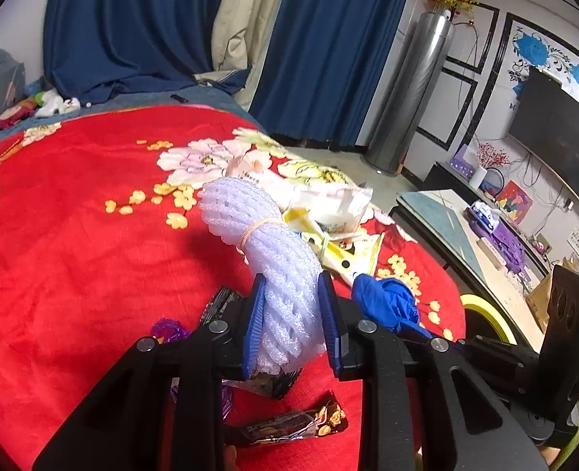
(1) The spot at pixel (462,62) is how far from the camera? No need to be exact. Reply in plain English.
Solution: The spot at pixel (462,62) lies at roughly 138 centimeters from the camera.
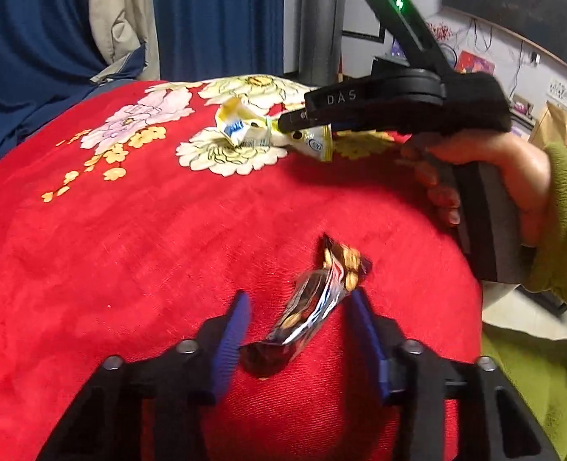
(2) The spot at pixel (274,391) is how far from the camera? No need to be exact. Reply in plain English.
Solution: The spot at pixel (274,391) lies at roughly 9 centimeters from the camera.
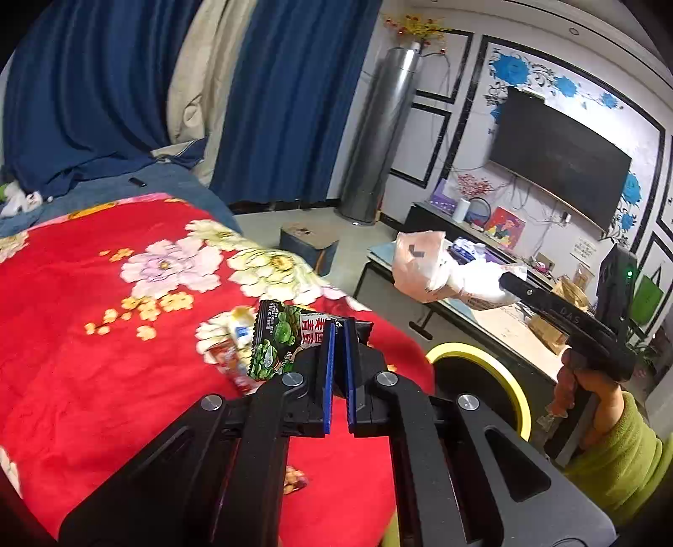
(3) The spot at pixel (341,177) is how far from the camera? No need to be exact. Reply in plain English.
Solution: The spot at pixel (341,177) lies at roughly 247 centimeters from the camera.
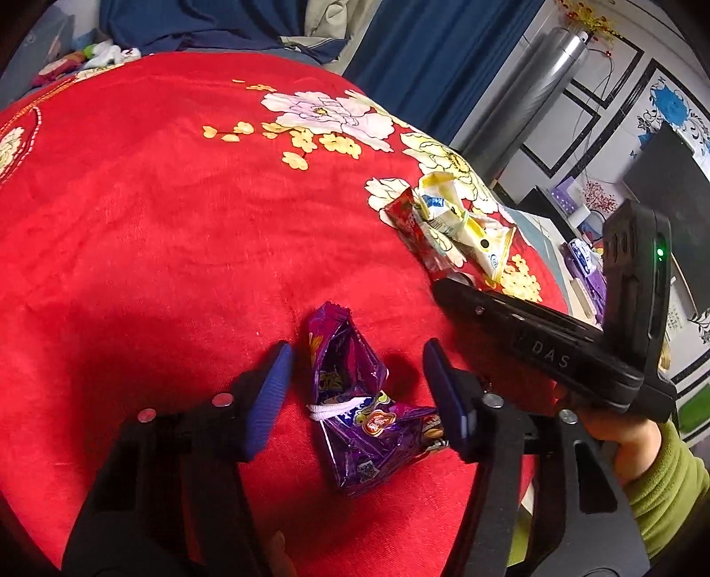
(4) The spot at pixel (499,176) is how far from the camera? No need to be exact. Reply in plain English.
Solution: The spot at pixel (499,176) lies at roughly 217 centimeters from the camera.
